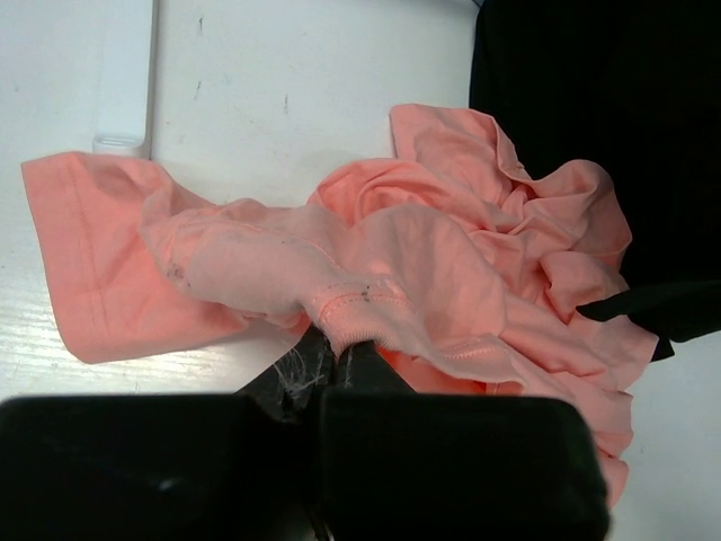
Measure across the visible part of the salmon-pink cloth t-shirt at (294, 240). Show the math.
Actual span ≈ 48.4 cm
Edge pixels: (22, 167), (653, 336)
Apparent span = √((653 − 22)² + (336 − 167)²) = 653 px
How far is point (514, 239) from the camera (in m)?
0.319
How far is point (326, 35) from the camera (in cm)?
36.7
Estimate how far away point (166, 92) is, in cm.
31.2
